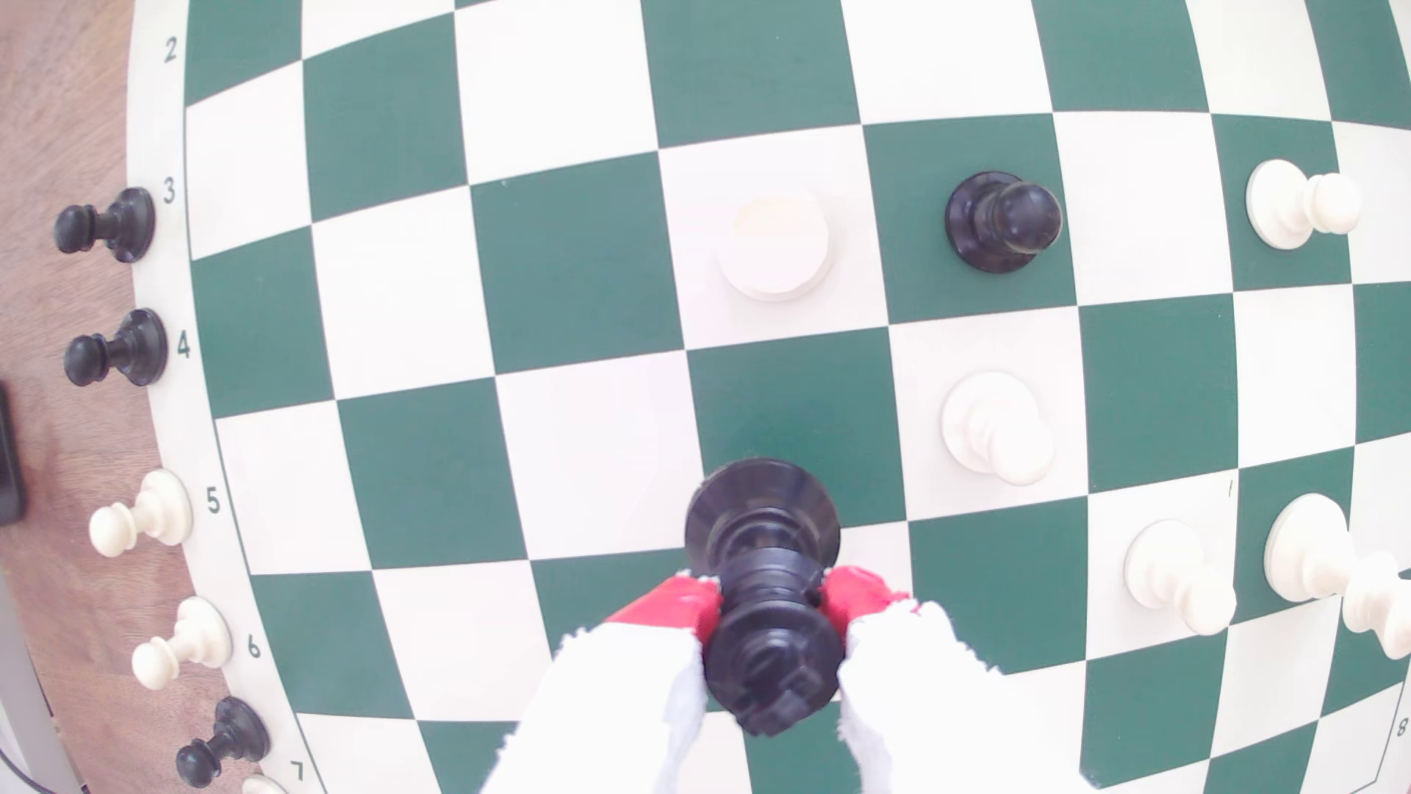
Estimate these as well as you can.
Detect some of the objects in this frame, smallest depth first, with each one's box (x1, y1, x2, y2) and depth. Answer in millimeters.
white round chess piece: [717, 192, 829, 301], 130 mm
black plastic object: [944, 171, 1063, 273], 134 mm
white chess pawn: [941, 371, 1055, 485], 145 mm
white chess pawn: [1246, 160, 1362, 250], 146 mm
white round chess piece: [1264, 493, 1357, 602], 153 mm
white chess pawn: [1265, 493, 1411, 659], 153 mm
white chess pawn: [1124, 520, 1236, 635], 158 mm
black chess pawn: [54, 187, 155, 263], 158 mm
green white chessboard: [128, 0, 1411, 794], 161 mm
black chess pawn: [63, 309, 168, 386], 163 mm
white chess pawn: [89, 469, 192, 557], 170 mm
white chess pawn: [132, 596, 232, 690], 176 mm
black plastic object: [176, 696, 270, 788], 180 mm

